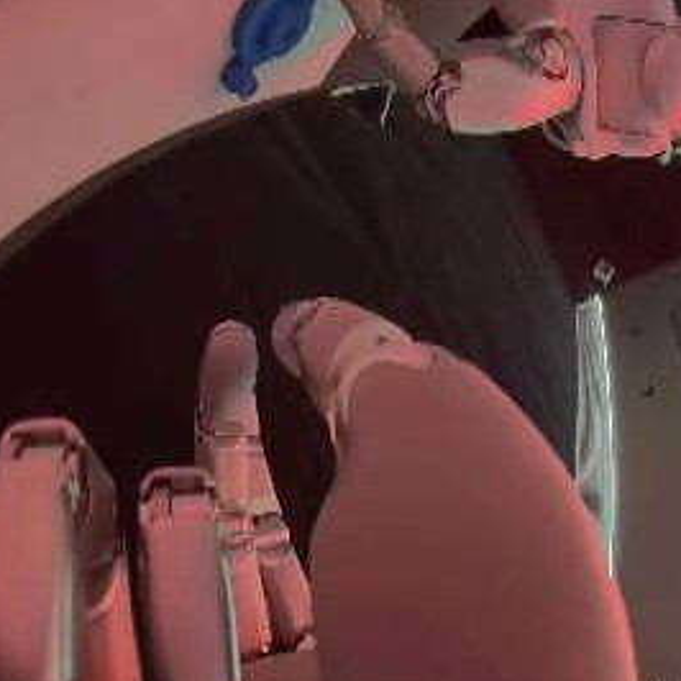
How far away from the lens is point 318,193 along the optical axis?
0.844 m

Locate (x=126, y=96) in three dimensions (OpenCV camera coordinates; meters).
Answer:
(-0.112, -0.114, 0.157)

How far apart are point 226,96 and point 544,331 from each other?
72.73 inches

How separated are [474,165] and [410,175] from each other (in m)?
0.742

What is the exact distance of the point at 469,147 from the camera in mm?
1755

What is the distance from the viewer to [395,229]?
3.340ft

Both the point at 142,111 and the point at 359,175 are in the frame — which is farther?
the point at 359,175

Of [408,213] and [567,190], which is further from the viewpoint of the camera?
[567,190]

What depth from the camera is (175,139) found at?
23.1 centimetres

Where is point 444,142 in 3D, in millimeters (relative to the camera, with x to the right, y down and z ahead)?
(473, -756, 1524)

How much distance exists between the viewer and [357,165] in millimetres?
999

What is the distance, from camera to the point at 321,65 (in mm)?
323

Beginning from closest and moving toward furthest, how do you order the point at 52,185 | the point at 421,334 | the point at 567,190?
the point at 52,185
the point at 421,334
the point at 567,190

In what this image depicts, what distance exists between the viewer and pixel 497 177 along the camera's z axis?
6.319 feet

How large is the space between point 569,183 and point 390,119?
1922 mm

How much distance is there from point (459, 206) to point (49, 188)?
1.449 m

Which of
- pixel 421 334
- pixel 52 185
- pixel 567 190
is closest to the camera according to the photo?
pixel 52 185

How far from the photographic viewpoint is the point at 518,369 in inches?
51.67

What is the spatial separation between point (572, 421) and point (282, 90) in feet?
6.483

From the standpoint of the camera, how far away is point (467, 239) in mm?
1334

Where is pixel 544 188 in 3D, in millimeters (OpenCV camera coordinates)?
(1554, -1021, 2413)

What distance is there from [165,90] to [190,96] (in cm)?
2.7

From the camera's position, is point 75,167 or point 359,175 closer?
point 75,167
